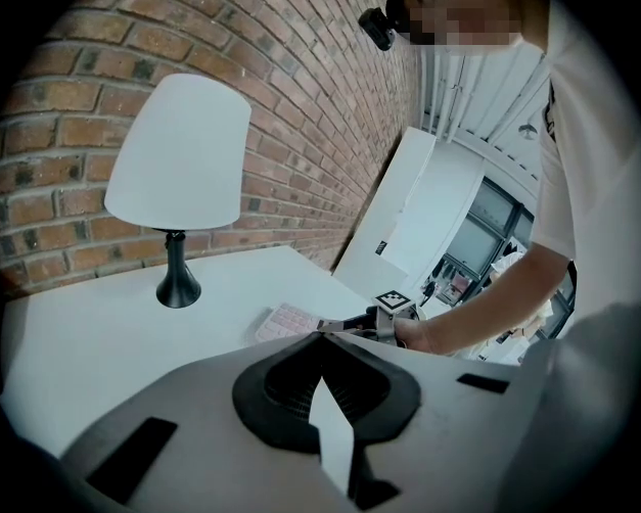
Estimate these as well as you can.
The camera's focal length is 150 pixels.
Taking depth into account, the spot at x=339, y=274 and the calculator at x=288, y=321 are 50.1 inches apart.
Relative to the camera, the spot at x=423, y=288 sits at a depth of 86.4 inches.
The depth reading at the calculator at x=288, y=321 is 11.5 inches.
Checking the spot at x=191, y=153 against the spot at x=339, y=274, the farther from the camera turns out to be the spot at x=339, y=274.
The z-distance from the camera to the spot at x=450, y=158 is 65.3 inches.
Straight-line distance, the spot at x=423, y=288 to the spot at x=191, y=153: 110.8 inches.
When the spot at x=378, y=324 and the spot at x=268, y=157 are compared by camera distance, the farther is the spot at x=268, y=157.
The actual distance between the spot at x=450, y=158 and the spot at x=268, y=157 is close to 105.4 inches.
